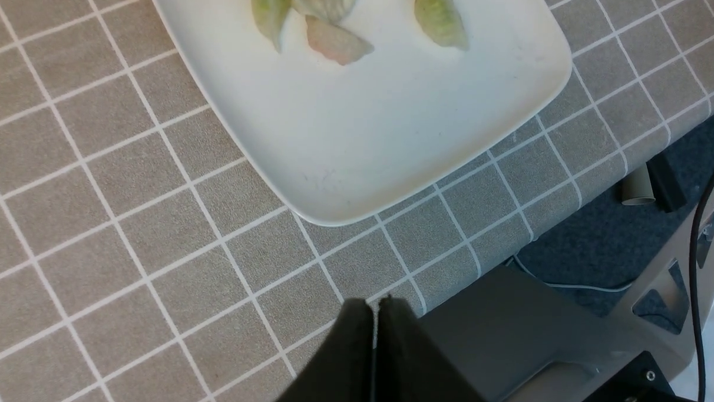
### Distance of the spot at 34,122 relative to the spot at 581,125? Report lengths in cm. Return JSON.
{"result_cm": 36.6}

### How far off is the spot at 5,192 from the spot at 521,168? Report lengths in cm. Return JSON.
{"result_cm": 32.7}

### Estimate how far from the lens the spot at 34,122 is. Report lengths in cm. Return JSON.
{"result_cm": 31.2}

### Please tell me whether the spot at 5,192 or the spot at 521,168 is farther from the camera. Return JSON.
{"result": "spot at 521,168"}

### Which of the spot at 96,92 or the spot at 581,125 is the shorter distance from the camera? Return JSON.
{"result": "spot at 96,92"}

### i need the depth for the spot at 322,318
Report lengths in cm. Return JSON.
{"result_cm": 33.4}

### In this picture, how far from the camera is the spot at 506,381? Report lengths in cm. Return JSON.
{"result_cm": 53.7}

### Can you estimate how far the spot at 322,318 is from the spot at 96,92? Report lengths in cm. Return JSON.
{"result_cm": 19.2}

